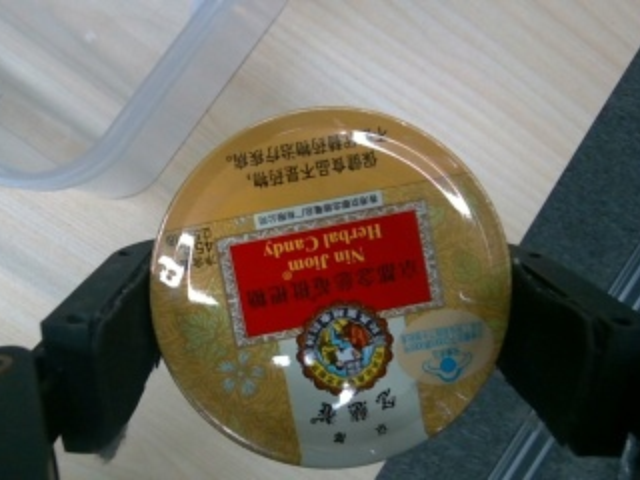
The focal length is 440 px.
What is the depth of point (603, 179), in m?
1.00
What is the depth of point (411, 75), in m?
0.26
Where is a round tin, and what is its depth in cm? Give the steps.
Position in the image: (331, 265)
Opposite edges: (153, 288), (509, 288)
Size in the image = 509 - 153 = 356 px
True size: about 5.9 cm
Distance from the camera = focal length * true size / size in the image = 440 * 5.9 / 356 = 7.3 cm
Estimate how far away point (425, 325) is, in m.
0.07
